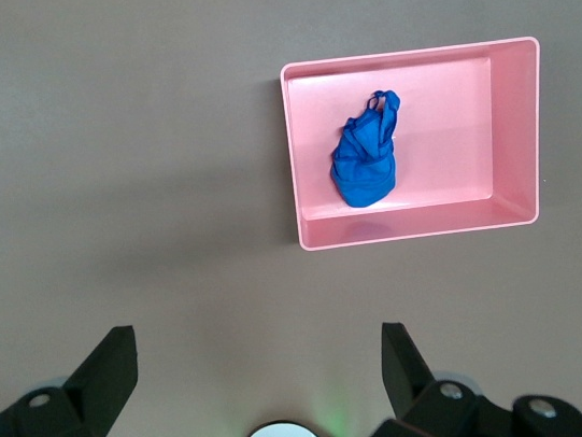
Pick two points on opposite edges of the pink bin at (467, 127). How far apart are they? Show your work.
Actual size ≈ 33.1 cm
Edges: (290, 158), (538, 130)
Apparent size = √((538 - 290)² + (158 - 130)²) = 250 px
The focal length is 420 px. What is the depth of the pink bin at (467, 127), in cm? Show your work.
Depth = focal length × actual size / apparent size = 420 × 33.1 / 250 = 55.6 cm
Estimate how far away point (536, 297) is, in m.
0.68
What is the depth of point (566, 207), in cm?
64.4
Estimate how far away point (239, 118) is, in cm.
60.7
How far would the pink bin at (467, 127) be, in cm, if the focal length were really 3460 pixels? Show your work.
Depth = focal length × actual size / apparent size = 3460 × 33.1 / 250 = 458.1 cm
